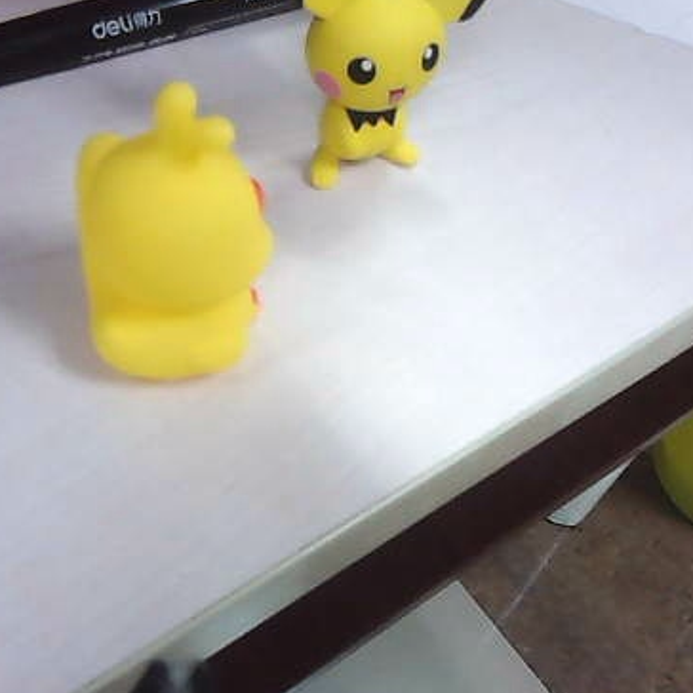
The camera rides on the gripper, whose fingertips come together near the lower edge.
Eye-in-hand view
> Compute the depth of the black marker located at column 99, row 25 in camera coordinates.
I'd say 249 mm.
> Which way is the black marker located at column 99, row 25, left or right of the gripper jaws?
Left!
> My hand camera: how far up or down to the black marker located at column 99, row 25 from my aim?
Should be 39 mm up.
